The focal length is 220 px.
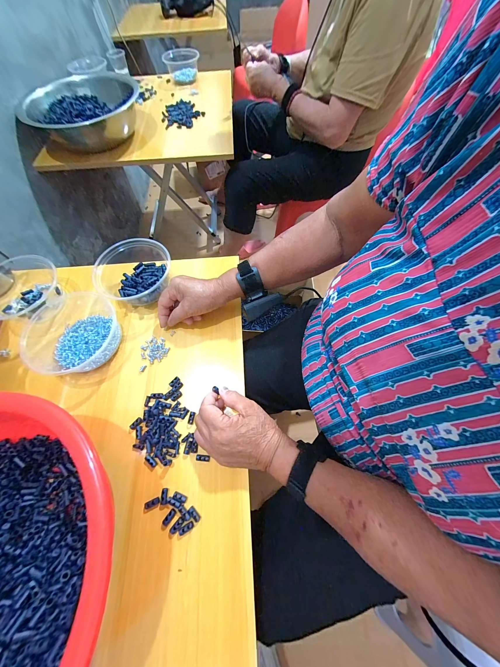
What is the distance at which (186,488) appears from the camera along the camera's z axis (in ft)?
0.988

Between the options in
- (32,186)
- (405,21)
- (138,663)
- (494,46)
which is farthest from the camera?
(32,186)

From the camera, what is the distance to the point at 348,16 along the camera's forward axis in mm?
517

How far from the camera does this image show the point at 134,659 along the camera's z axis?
23.7 centimetres

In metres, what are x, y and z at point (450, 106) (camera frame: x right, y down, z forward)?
(0.127, -0.144, 0.138)

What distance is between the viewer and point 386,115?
639mm

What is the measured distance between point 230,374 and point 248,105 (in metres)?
1.073

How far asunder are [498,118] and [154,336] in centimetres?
43.2

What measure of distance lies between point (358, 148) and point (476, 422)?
89.5cm

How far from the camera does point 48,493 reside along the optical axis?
0.293m

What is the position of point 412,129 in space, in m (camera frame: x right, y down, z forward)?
(0.128, -0.162, 0.172)

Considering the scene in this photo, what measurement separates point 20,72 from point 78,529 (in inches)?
42.74

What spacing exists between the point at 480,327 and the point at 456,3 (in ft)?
6.624

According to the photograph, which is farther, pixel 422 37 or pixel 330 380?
pixel 422 37

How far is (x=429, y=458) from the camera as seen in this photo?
163mm

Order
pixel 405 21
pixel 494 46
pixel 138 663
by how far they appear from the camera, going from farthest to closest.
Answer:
1. pixel 405 21
2. pixel 138 663
3. pixel 494 46

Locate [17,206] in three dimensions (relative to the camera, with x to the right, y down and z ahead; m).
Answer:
(-0.624, -0.340, 0.585)

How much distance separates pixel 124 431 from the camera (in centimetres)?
33.1

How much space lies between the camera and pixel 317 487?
0.241 m

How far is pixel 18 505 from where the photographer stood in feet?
0.925

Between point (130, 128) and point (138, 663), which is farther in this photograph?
point (130, 128)

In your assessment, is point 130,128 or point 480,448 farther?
point 130,128
